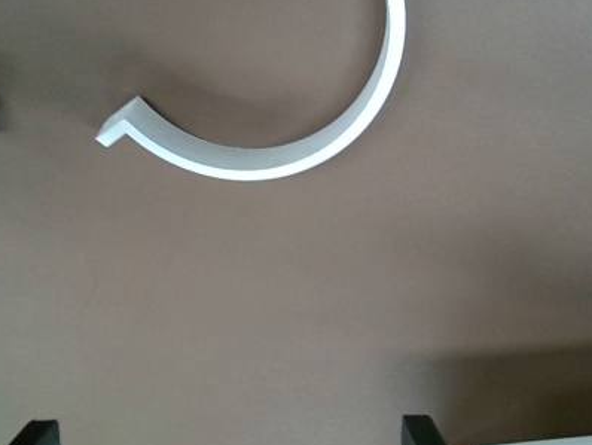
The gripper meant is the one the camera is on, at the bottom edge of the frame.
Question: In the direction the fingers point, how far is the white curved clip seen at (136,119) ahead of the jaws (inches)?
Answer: 6.1 in.

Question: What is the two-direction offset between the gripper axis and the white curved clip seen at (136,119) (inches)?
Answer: 2.5 in to the left, 3.9 in up.

